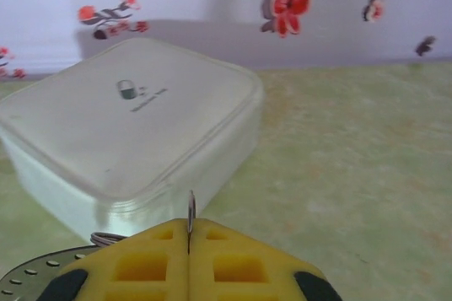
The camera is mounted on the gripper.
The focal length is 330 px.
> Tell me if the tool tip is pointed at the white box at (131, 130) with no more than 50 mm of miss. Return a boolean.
false
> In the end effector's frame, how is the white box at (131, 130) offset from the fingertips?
58 mm to the left, 100 mm down, 204 mm forward
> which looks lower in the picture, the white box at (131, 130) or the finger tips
the finger tips
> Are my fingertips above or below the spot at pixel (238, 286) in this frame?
above
